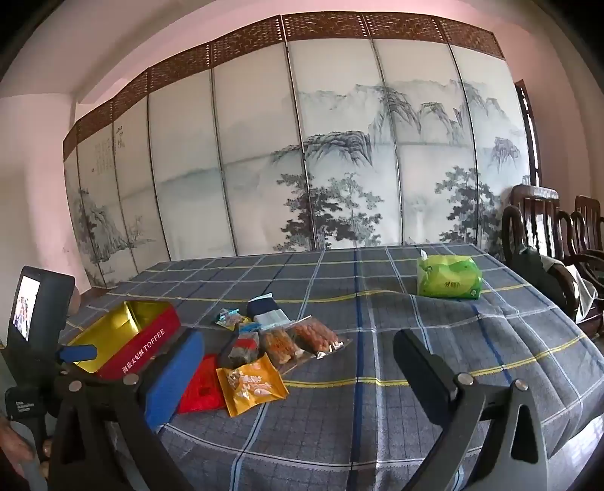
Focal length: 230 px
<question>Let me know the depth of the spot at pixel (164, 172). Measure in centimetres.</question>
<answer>about 123.9 centimetres</answer>
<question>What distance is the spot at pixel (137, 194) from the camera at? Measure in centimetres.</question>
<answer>about 132.5 centimetres</answer>
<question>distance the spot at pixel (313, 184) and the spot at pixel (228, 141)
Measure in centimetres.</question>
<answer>about 55.4 centimetres</answer>
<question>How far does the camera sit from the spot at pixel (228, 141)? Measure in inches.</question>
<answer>about 45.3 inches</answer>
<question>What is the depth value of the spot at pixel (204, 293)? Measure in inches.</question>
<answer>about 22.2 inches</answer>
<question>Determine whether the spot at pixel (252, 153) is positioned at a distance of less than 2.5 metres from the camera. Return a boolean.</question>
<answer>true</answer>
